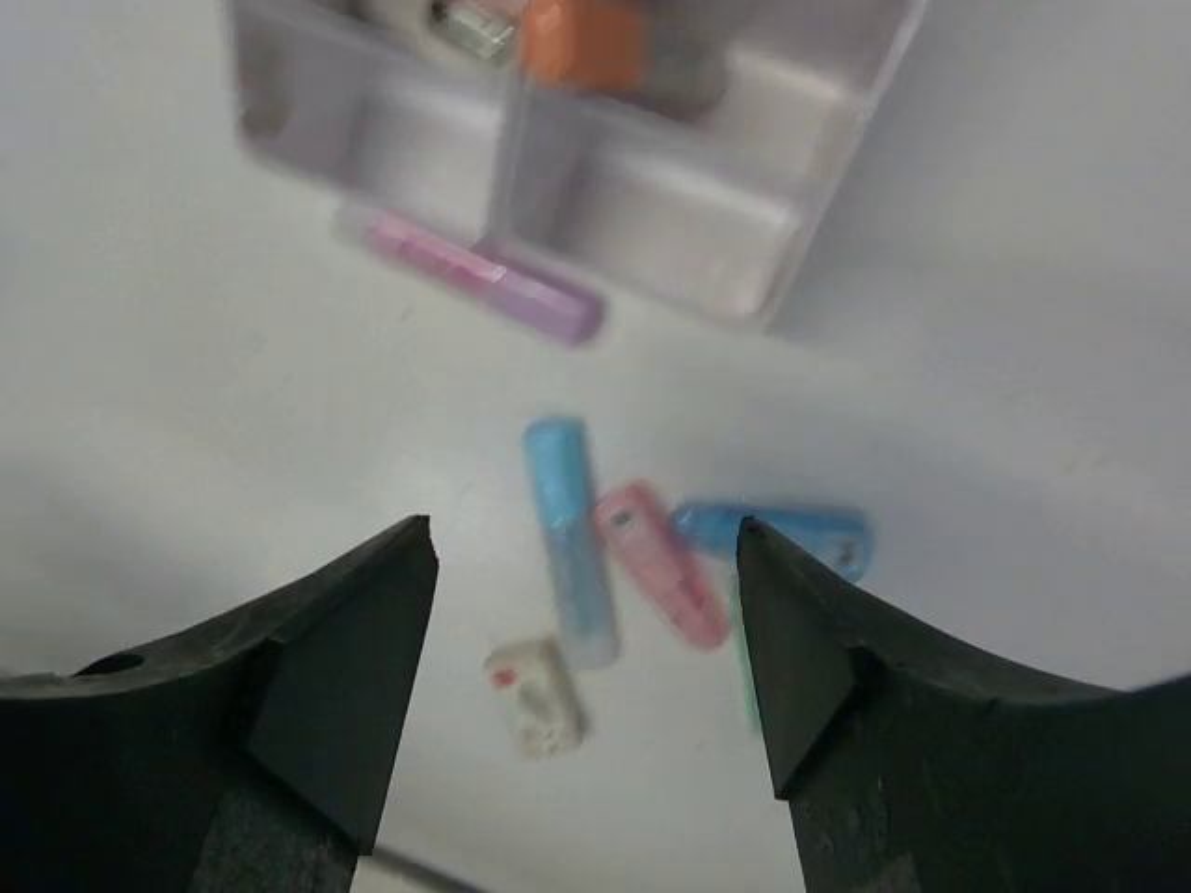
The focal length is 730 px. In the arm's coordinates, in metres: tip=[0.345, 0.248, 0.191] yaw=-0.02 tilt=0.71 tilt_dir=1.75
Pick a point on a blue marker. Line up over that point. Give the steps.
Blue marker: pixel (555, 454)
Going straight down, the gripper lands at: (668, 416)
Offset right in the picture: about -0.047 m
Offset up in the picture: about -0.016 m
Picture right, in the arm's axes = (cos(yaw), sin(yaw)) = (cos(-0.02), sin(-0.02)) = (1.000, -0.020)
Picture up, in the arm's axes = (-sin(yaw), cos(yaw)) = (0.020, 1.000)
Move = offset right * picture right + offset up * picture up = -0.047 * (1.000, -0.020) + (-0.016) * (0.020, 1.000) = (-0.047, -0.015) m
Goal = tip + move = (0.345, 0.248) + (-0.047, -0.015) = (0.298, 0.233) m
Length of the move = sqrt((-0.047)^2 + (-0.015)^2) = 0.049 m
Lined up before moving (within 0.02 m)? 0.049 >= 0.02, so no
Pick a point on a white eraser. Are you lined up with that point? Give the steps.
White eraser: pixel (527, 670)
Going straight down, the gripper lands at: (668, 416)
Offset right in the picture: about -0.062 m
Offset up in the picture: about -0.118 m
Picture right, in the arm's axes = (cos(yaw), sin(yaw)) = (cos(-0.02), sin(-0.02)) = (1.000, -0.020)
Picture up, in the arm's axes = (-sin(yaw), cos(yaw)) = (0.020, 1.000)
Move = offset right * picture right + offset up * picture up = -0.062 * (1.000, -0.020) + (-0.118) * (0.020, 1.000) = (-0.064, -0.117) m
Goal = tip + move = (0.345, 0.248) + (-0.064, -0.117) = (0.281, 0.131) m
Length of the move = sqrt((-0.064)^2 + (-0.117)^2) = 0.133 m
Lined up (within 0.02 m)? 0.133 >= 0.02, so no
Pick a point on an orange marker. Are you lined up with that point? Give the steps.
Orange marker: pixel (581, 45)
Going straight down, the gripper lands at: (668, 416)
Offset right in the picture: about -0.012 m
Offset up in the picture: about 0.112 m
Picture right, in the arm's axes = (cos(yaw), sin(yaw)) = (cos(-0.02), sin(-0.02)) = (1.000, -0.020)
Picture up, in the arm's axes = (-sin(yaw), cos(yaw)) = (0.020, 1.000)
Move = offset right * picture right + offset up * picture up = -0.012 * (1.000, -0.020) + 0.112 * (0.020, 1.000) = (-0.010, 0.112) m
Goal = tip + move = (0.345, 0.248) + (-0.010, 0.112) = (0.335, 0.360) m
Length of the move = sqrt((-0.010)^2 + 0.112^2) = 0.112 m
Lined up (within 0.02 m)? 0.112 >= 0.02, so no
